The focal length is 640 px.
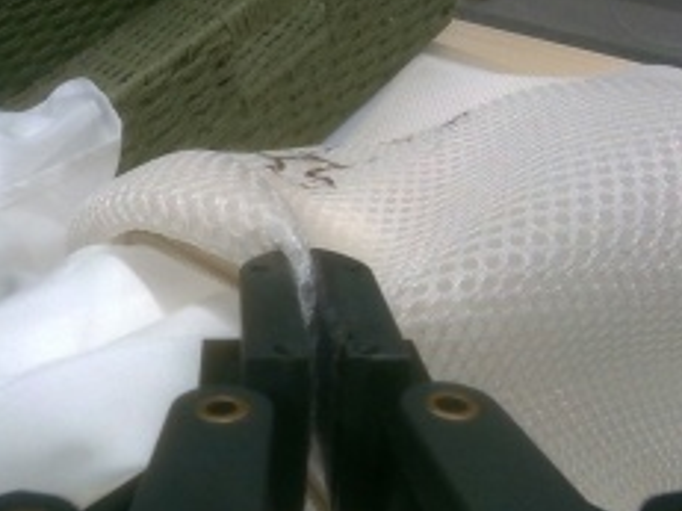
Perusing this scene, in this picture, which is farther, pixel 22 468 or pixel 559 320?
pixel 559 320

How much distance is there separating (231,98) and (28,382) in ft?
0.849

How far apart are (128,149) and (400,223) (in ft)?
0.653

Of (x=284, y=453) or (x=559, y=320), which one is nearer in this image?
(x=284, y=453)

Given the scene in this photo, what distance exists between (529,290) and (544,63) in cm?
41.0

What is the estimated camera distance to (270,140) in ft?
1.283

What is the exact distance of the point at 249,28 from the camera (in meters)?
0.339

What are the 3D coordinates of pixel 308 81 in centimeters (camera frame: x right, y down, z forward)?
(-2.1, -10.8, 39.9)

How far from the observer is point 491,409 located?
74mm

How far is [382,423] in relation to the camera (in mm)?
80

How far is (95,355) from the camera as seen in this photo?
0.118 m

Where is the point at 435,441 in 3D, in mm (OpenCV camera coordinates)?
(9, 19, 67)

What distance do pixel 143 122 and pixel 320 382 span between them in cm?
25.0

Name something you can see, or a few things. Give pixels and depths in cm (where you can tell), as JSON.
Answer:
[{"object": "white cloth", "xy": [28, 379], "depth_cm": 11.5}, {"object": "mesh bag", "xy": [618, 246]}]

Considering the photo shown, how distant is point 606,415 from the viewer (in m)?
0.166

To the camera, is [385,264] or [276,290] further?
[385,264]

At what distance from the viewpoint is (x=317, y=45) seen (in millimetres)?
393

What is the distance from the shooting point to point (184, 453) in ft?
0.201
